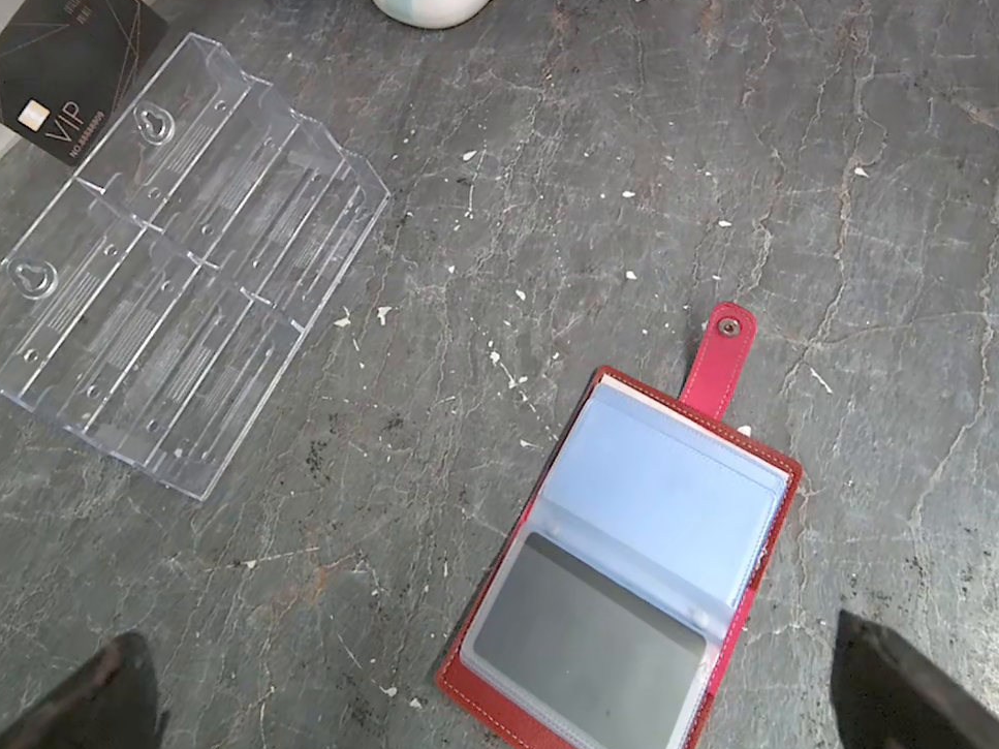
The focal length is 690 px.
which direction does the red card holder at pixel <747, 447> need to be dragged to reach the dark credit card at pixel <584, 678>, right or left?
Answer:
left
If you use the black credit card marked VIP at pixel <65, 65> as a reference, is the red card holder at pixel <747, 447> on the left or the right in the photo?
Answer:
right
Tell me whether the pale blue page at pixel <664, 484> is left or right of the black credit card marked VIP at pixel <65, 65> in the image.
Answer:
right
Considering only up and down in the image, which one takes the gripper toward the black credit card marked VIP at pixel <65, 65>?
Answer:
up
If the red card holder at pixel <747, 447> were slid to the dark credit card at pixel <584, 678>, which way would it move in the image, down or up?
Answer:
down
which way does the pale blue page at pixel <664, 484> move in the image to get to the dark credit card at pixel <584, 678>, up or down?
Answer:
down
